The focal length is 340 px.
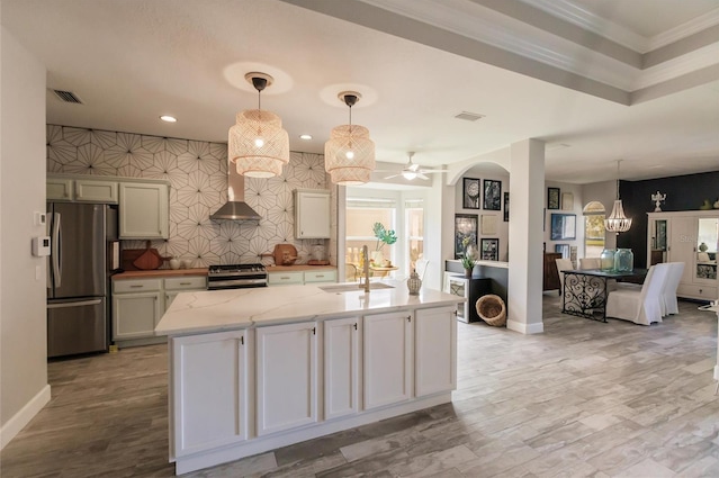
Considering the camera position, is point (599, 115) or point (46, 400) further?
point (599, 115)

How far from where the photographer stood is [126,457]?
6.75ft

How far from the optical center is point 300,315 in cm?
213

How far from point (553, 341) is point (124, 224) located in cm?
551

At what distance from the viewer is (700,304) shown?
643 cm

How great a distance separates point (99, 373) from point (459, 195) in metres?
6.05

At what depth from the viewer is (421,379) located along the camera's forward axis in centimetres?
256

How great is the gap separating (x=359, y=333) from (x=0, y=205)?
2.42m

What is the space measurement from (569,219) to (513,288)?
4869 mm

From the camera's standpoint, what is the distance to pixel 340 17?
1.95 m

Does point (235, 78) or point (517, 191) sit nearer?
point (235, 78)

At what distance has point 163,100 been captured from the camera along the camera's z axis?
3.20 m

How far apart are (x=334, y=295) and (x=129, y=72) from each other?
93.5 inches

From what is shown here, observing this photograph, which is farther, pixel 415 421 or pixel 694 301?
pixel 694 301

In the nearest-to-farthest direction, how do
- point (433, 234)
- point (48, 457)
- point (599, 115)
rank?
point (48, 457), point (599, 115), point (433, 234)

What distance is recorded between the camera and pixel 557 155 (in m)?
5.41

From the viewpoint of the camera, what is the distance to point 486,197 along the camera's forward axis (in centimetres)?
706

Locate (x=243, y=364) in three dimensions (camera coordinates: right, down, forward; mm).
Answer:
(-692, 753, 2016)

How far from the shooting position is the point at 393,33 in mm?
2098

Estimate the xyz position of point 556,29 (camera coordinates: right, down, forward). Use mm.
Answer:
(1474, -1566, 2519)

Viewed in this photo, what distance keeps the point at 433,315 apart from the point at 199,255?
3520mm

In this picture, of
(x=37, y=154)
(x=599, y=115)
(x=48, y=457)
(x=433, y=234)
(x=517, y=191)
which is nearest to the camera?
(x=48, y=457)

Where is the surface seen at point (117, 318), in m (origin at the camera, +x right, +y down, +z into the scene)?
(-2.74, 0.91, 3.83)
